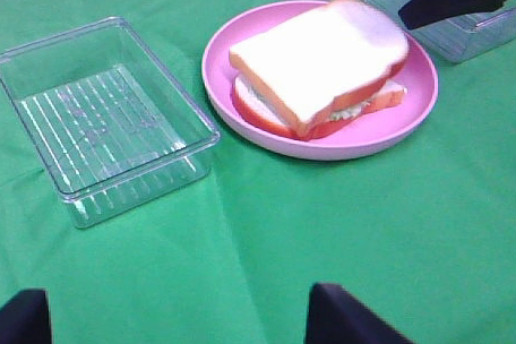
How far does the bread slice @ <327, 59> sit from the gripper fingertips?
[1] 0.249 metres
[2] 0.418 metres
2
